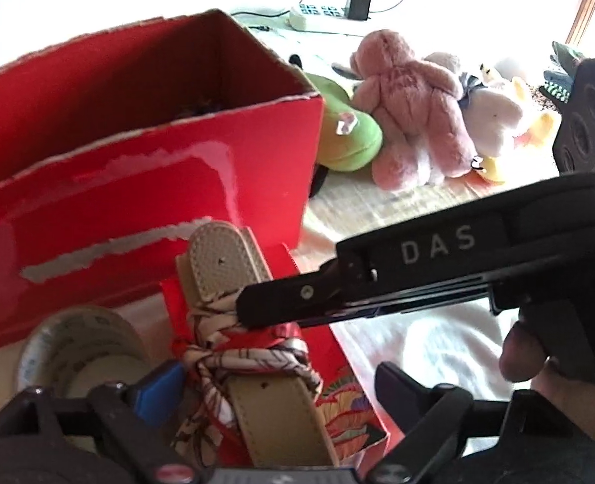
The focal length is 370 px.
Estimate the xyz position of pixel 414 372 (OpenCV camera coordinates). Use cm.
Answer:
(8.0, 8.6, 22.8)

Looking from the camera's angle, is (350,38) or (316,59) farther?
(350,38)

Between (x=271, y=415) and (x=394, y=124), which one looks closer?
(x=271, y=415)

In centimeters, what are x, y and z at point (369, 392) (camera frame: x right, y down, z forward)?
(4.6, 9.4, 21.6)

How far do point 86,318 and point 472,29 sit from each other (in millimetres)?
1130

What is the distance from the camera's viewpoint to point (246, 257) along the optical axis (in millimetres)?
171

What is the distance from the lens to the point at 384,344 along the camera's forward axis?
0.239 m

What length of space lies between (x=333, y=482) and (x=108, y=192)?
162 mm

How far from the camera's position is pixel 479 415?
85mm

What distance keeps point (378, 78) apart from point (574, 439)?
310mm

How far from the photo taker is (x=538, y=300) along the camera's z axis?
104mm

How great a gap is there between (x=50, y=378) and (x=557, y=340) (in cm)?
25.0

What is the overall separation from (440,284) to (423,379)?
161mm

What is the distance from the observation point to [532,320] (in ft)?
0.358

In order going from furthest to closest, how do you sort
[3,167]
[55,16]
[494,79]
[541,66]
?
[541,66] > [55,16] > [494,79] > [3,167]

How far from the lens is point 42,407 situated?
72 mm

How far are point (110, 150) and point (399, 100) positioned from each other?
23.2 cm

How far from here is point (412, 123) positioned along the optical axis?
0.292m

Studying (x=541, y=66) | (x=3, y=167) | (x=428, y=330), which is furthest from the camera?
(x=541, y=66)

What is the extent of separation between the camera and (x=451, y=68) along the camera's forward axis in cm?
29.6

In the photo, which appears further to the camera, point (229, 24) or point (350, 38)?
point (350, 38)

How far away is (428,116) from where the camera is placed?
11.36 inches

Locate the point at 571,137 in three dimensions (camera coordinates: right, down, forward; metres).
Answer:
(0.131, -0.054, 0.136)
